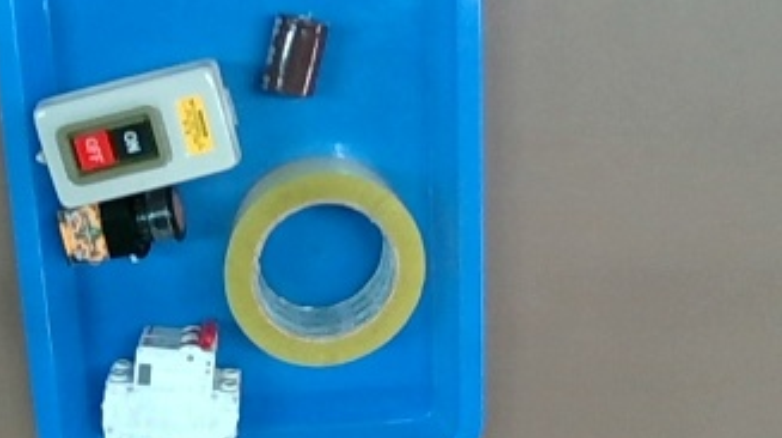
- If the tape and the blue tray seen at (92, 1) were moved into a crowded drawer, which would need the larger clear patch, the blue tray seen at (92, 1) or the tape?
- the blue tray
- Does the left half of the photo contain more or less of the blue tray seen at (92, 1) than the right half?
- more
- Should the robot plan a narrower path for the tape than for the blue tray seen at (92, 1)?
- yes
